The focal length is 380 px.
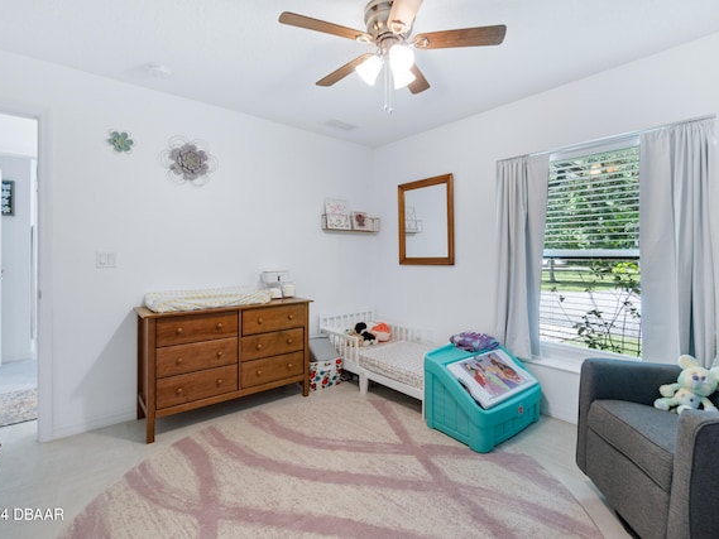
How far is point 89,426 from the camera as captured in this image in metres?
2.62

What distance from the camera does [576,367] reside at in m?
2.68

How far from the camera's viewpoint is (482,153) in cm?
316

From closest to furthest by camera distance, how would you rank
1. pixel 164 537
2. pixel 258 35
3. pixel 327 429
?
pixel 164 537
pixel 258 35
pixel 327 429

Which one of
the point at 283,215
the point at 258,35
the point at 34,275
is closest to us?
the point at 258,35

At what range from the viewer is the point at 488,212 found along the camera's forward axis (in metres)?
3.13

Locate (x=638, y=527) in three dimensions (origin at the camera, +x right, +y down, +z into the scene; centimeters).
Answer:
(115, 106, 154)

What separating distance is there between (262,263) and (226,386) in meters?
1.12

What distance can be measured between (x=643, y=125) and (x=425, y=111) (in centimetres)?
153

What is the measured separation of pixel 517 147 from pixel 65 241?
10.7 feet

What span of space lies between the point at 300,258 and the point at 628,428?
9.14 ft

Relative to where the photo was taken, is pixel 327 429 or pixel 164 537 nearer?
pixel 164 537

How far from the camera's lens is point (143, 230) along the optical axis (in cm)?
281

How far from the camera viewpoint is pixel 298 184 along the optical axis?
3.64 m

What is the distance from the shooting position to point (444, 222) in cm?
348

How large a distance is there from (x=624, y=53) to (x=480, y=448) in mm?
2551

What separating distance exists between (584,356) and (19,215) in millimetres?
5622

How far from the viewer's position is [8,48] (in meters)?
2.31

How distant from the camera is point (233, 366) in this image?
2762 mm

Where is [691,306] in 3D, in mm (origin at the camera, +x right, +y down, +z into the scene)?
(1910, 210, 2139)

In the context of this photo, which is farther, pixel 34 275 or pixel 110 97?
pixel 34 275

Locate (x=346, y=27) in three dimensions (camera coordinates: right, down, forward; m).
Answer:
(-0.06, -1.22, 1.91)

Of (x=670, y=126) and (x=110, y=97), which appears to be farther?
(x=110, y=97)
